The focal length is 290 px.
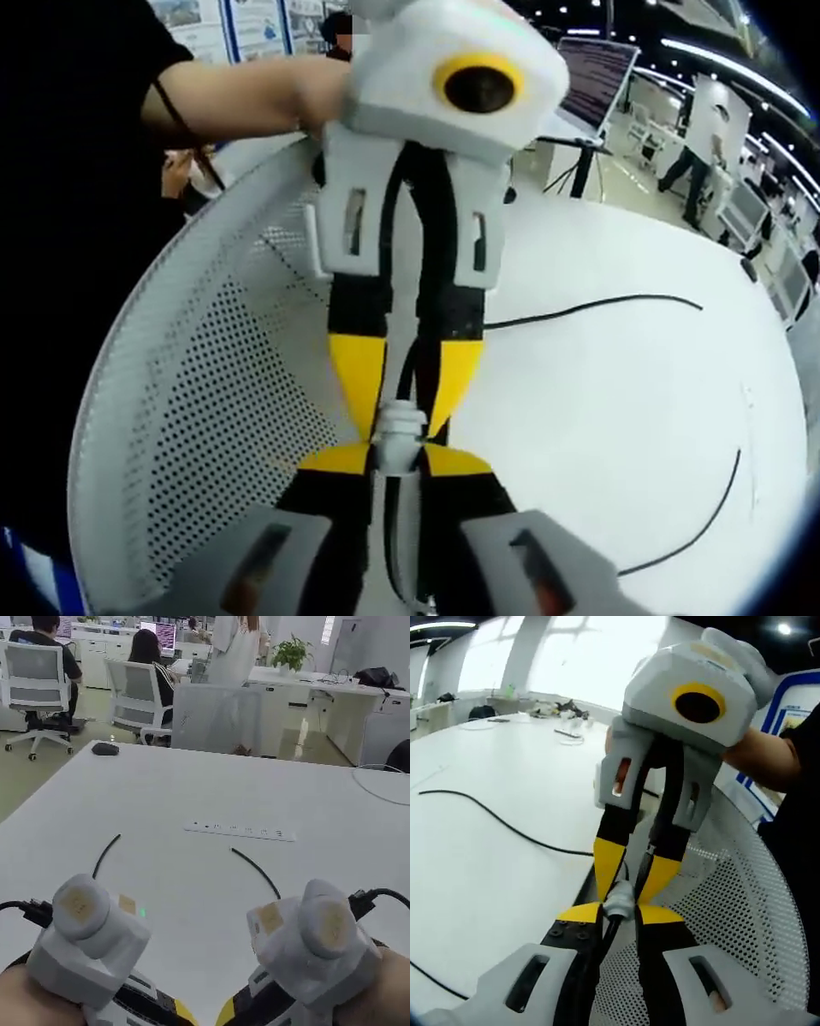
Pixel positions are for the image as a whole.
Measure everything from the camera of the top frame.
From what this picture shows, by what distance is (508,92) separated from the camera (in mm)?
71

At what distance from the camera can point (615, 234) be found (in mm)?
466

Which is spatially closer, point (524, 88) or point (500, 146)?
point (524, 88)

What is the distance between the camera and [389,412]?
11.0 cm

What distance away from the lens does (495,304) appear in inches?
14.08

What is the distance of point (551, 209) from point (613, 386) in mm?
374

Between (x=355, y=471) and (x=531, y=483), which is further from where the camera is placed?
(x=531, y=483)

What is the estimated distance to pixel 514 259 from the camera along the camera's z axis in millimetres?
412

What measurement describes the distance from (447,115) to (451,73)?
0.020 metres

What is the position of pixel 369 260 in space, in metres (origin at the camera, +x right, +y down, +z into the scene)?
(-0.015, -0.018, 0.105)

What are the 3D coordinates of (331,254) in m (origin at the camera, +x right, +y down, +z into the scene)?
(-0.028, -0.019, 0.101)

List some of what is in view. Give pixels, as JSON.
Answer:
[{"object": "perforated basket", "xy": [210, 439]}]

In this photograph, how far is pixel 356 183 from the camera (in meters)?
0.102

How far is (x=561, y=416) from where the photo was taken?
26.1 centimetres

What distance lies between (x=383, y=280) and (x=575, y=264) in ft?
1.337

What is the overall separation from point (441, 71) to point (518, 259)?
1.238ft

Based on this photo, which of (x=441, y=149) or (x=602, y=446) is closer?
(x=441, y=149)

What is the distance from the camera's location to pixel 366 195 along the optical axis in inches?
4.07
